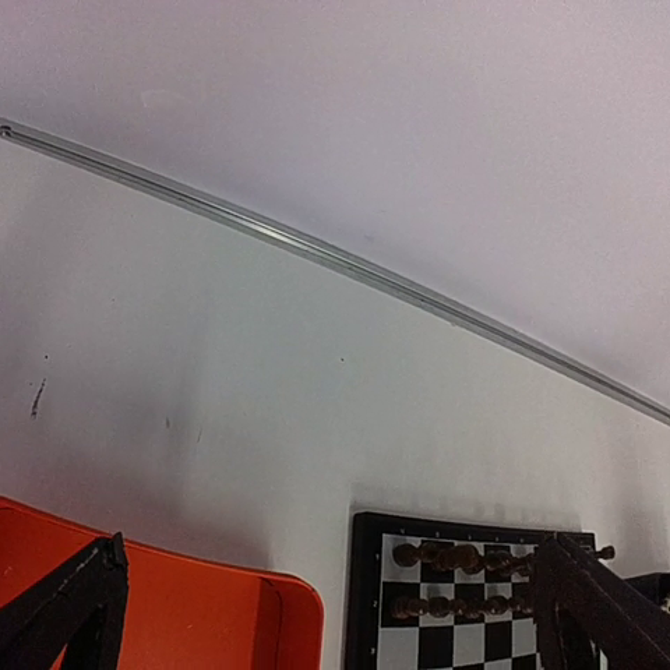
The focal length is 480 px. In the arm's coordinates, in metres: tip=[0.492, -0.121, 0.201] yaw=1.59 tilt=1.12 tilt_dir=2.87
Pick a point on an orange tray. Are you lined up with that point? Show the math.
Orange tray: pixel (198, 613)
Spot straight below the gripper: (157, 585)
Offset right in the image ≈ 0.025 m
Offset up in the image ≈ -0.013 m
Image right, in the arm's axes = (cos(yaw), sin(yaw)) = (cos(1.59), sin(1.59)) = (-0.019, 1.000)
Image up, in the arm's axes = (-sin(yaw), cos(yaw)) = (-1.000, -0.019)
Move = offset right × image right + offset up × image up = 0.025 × (-0.019, 1.000) + (-0.013) × (-1.000, -0.019) = (0.013, 0.025) m
New position = tip + move = (0.492, -0.121) + (0.013, 0.025) = (0.505, -0.096) m
Distance to move = √(0.013² + 0.025²) = 0.028 m
Lined up (within 0.02 m)? 0.028 ≥ 0.02, so no
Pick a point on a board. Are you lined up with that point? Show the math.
Board: pixel (497, 641)
Spot straight below the gripper: (157, 585)
Offset right in the image ≈ 0.247 m
Offset up in the image ≈ -0.041 m
Image right, in the arm's axes = (cos(yaw), sin(yaw)) = (cos(1.59), sin(1.59)) = (-0.019, 1.000)
Image up, in the arm's axes = (-sin(yaw), cos(yaw)) = (-1.000, -0.019)
Move = offset right × image right + offset up × image up = 0.247 × (-0.019, 1.000) + (-0.041) × (-1.000, -0.019) = (0.036, 0.248) m
New position = tip + move = (0.492, -0.121) + (0.036, 0.248) = (0.528, 0.127) m
Distance to move = √(0.036² + 0.248²) = 0.251 m
Lined up (within 0.02 m)? 0.251 ≥ 0.02, so no
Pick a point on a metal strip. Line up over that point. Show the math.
Metal strip: pixel (190, 198)
Spot straight below the gripper: (157, 585)
Offset right in the image ≈ -0.026 m (measured in the arm's xy plane; from this camera angle, the point appears right of the landing spot)
Offset up in the image ≈ 0.303 m
Image right, in the arm's axes = (cos(yaw), sin(yaw)) = (cos(1.59), sin(1.59)) = (-0.019, 1.000)
Image up, in the arm's axes = (-sin(yaw), cos(yaw)) = (-1.000, -0.019)
Move = offset right × image right + offset up × image up = -0.026 × (-0.019, 1.000) + 0.303 × (-1.000, -0.019) = (-0.303, -0.032) m
New position = tip + move = (0.492, -0.121) + (-0.303, -0.032) = (0.189, -0.153) m
Distance to move = √((-0.303)² + (-0.032)²) = 0.305 m
Lined up before the move (within 0.02 m)? 0.305 ≥ 0.02, so no
